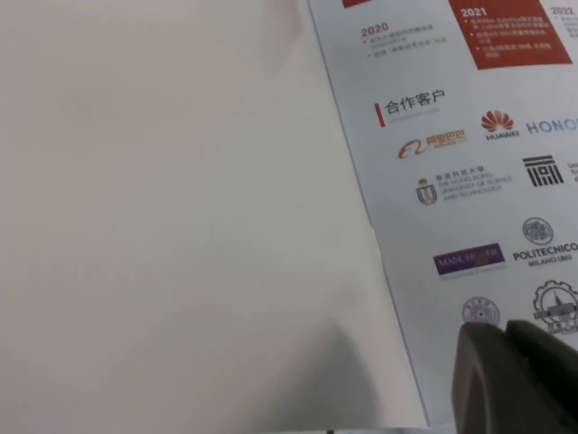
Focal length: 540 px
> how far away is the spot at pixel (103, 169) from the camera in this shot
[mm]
Around 255 millimeters.
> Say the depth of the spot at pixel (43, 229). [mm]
Around 236 millimeters.
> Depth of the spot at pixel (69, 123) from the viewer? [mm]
Around 264 millimeters.
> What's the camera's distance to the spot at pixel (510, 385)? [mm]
Around 85 millimeters.
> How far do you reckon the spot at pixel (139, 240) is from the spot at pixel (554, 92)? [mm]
Around 202 millimeters.
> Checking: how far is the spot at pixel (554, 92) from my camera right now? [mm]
Around 259 millimeters.
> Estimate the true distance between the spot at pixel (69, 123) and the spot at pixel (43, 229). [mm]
Around 58 millimeters.
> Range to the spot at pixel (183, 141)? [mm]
Around 260 millimeters.
